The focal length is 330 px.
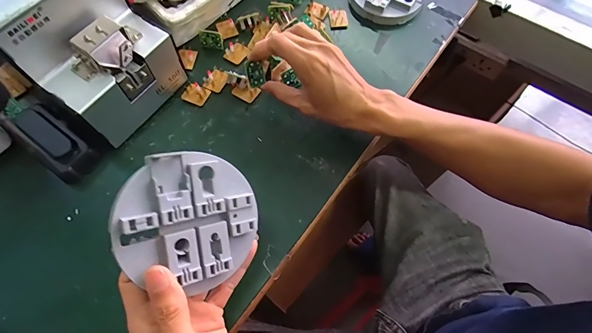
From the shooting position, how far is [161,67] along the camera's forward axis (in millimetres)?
368

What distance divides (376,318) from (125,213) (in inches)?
15.62

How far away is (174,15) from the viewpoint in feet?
1.213

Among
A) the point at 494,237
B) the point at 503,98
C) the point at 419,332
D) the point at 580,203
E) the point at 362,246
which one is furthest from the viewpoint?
the point at 494,237

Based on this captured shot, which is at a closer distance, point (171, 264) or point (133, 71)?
point (171, 264)

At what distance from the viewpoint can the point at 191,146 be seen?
0.381 meters

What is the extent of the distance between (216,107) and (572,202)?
0.393 m

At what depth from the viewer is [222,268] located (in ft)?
0.802

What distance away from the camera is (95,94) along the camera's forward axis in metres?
0.314

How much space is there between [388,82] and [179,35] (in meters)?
0.290

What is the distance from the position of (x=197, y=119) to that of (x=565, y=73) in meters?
0.526

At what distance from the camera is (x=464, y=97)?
0.828 m

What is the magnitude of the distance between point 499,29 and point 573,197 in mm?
291

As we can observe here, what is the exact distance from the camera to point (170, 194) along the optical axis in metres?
0.229

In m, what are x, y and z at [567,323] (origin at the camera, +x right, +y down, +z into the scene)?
(0.248, 0.143, 0.300)

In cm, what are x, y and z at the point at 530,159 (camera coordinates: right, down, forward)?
(22.7, -0.7, 31.8)

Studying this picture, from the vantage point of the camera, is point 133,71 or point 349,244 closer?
point 133,71

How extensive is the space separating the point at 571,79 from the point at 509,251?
2.853 feet

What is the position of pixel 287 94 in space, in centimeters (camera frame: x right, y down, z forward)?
(-0.9, -8.1, 36.8)

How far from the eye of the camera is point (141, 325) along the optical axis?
0.715 ft

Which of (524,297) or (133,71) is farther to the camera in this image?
(524,297)

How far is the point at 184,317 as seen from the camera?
0.214 metres

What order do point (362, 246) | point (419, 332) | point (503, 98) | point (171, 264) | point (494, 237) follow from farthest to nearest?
point (494, 237)
point (362, 246)
point (503, 98)
point (419, 332)
point (171, 264)
